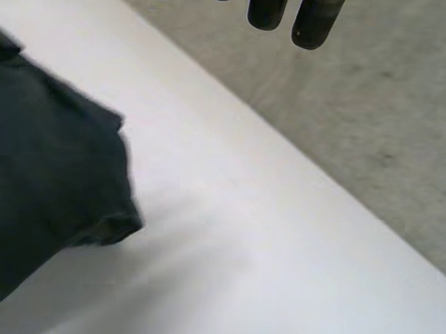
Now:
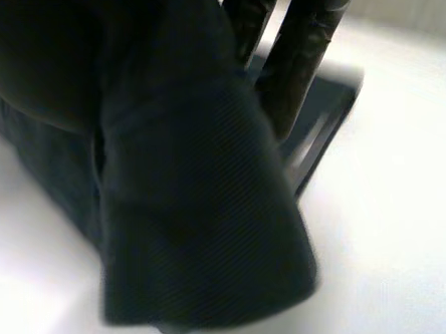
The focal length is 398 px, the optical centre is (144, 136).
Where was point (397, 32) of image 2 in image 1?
[291, 151]
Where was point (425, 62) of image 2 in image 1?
[291, 193]
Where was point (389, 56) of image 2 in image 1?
[264, 175]
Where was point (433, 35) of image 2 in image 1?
[321, 166]
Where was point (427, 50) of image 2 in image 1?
[302, 181]
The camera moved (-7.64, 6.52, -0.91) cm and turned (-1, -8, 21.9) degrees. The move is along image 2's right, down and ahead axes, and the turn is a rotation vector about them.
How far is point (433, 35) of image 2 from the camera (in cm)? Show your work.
Same point in image 1: (321, 166)
Lens distortion: too large to triangulate
Depth ≈ 59.0 cm
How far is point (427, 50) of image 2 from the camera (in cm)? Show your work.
Same point in image 1: (302, 181)
Lens distortion: too large to triangulate
Depth ≈ 50.5 cm
